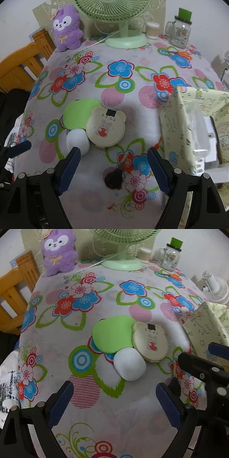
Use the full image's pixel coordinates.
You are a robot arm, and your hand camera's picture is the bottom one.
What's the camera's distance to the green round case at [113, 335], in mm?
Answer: 197 mm
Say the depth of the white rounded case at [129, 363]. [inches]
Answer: 6.5 in
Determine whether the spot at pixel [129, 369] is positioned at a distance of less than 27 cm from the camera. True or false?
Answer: true
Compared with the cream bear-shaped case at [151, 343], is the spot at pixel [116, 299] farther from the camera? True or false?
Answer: true
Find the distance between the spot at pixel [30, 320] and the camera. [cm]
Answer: 21.5 cm
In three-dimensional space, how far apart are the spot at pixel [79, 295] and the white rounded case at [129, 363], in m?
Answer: 0.215 m
